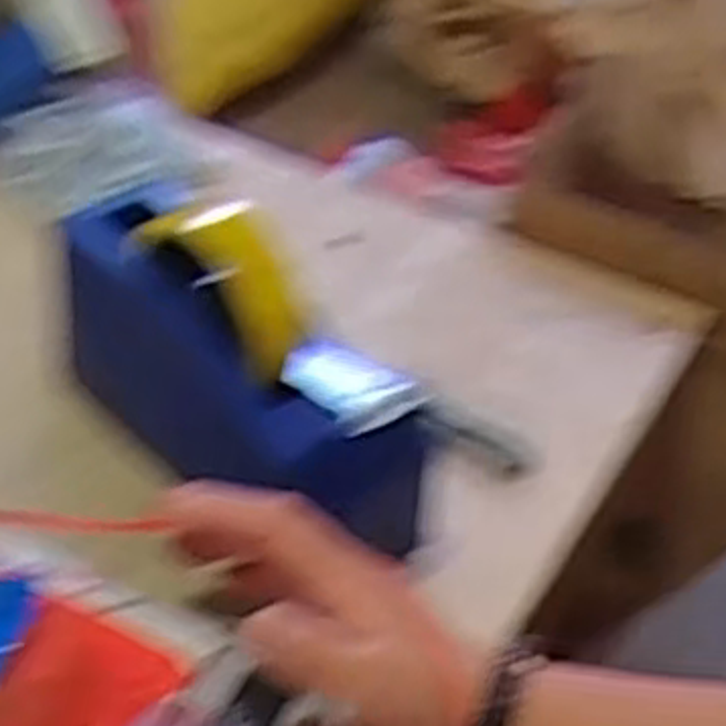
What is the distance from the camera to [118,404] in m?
0.63

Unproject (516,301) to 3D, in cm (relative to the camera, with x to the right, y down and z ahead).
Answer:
(8.2, -3.2, 72.5)

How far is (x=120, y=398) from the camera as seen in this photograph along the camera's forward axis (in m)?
0.62

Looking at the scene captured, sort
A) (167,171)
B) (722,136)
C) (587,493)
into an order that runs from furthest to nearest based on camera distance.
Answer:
(722,136) > (167,171) > (587,493)

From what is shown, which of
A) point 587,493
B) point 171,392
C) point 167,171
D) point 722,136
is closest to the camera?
point 171,392

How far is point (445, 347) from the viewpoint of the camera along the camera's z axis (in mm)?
694

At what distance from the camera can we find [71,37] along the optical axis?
79.4 centimetres

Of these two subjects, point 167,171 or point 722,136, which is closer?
point 167,171

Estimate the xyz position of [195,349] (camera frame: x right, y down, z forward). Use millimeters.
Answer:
(-72, -5, 554)

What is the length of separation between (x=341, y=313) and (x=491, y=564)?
0.640 feet

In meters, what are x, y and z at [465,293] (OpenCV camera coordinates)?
(0.055, -0.037, 0.731)

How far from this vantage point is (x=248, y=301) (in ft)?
1.80

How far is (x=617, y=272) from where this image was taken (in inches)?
29.39

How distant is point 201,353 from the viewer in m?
0.55

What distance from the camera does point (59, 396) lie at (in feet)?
2.10

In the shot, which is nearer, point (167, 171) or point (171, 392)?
point (171, 392)

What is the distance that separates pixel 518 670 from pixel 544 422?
216 mm

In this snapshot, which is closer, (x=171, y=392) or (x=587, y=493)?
(x=171, y=392)

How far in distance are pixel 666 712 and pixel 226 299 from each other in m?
0.24

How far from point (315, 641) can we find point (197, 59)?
104.4cm

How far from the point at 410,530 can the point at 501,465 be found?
73mm

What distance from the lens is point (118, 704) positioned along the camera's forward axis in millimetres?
436

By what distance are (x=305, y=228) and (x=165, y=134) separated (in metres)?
0.11
